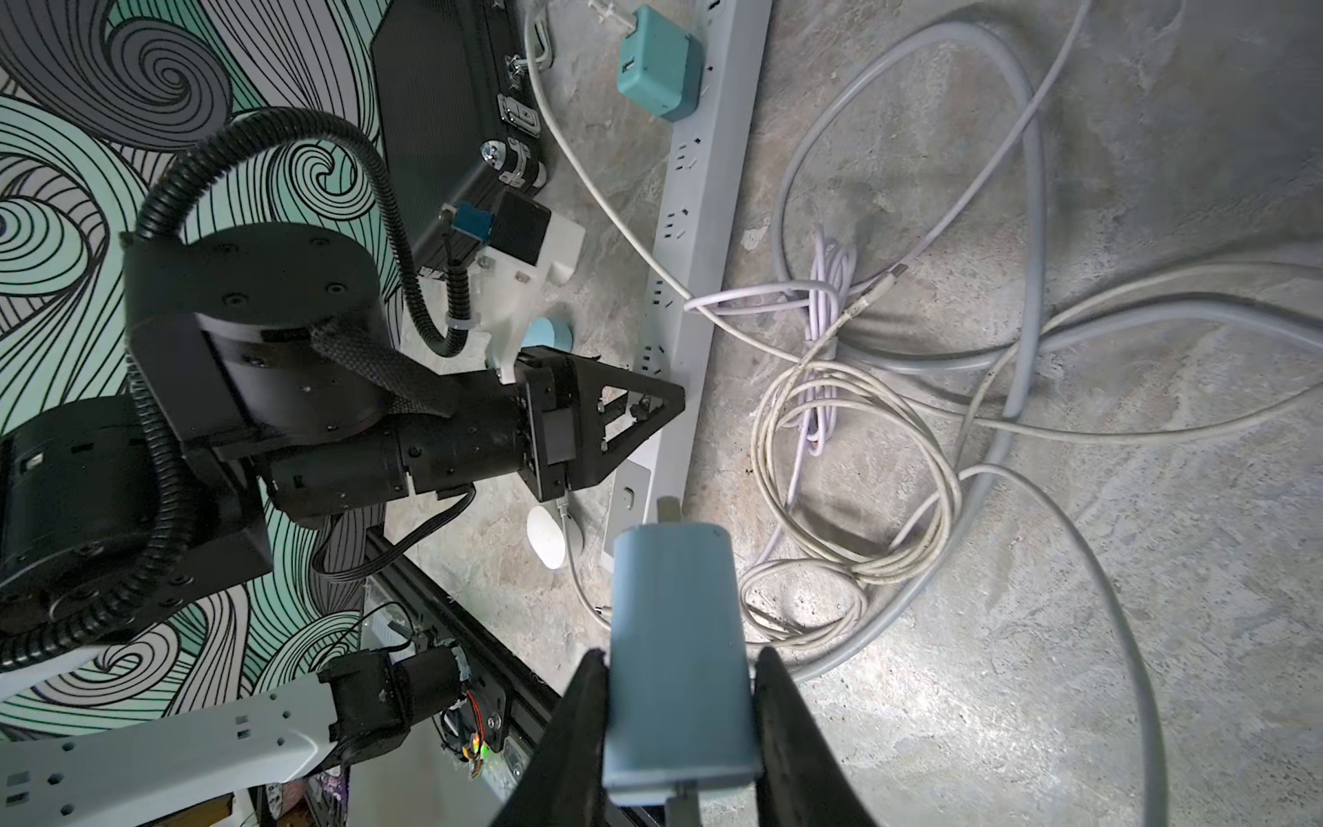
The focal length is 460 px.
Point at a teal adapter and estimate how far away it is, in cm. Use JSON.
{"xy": [659, 60], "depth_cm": 27.4}
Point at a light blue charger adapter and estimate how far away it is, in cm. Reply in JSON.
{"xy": [676, 645], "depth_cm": 8.6}
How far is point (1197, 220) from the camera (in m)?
0.195
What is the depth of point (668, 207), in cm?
31.8
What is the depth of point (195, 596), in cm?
19.1
